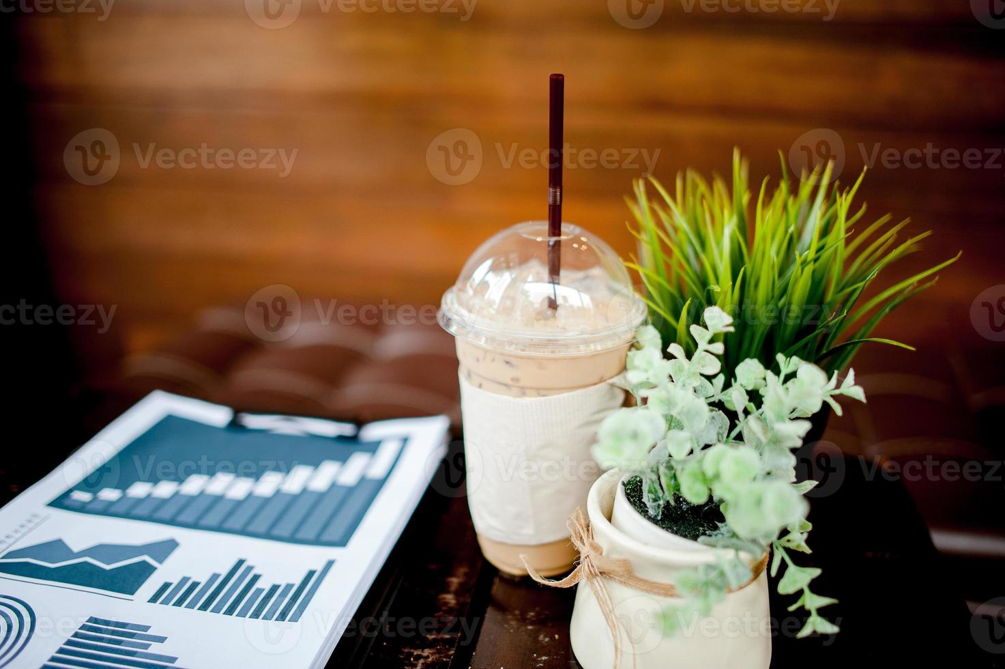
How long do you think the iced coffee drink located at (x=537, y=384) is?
166 mm.

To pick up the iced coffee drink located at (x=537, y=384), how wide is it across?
80 mm.

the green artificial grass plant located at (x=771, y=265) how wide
145 mm.

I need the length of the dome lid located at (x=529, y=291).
96 mm.

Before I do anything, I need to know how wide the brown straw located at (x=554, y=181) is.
6 mm.

